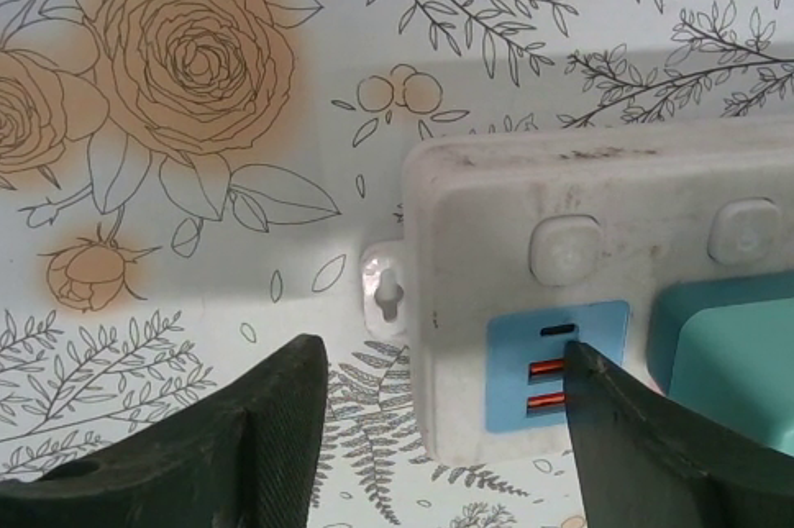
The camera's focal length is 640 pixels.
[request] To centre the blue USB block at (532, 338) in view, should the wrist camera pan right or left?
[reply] right
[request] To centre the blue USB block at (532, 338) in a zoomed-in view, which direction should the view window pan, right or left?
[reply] right
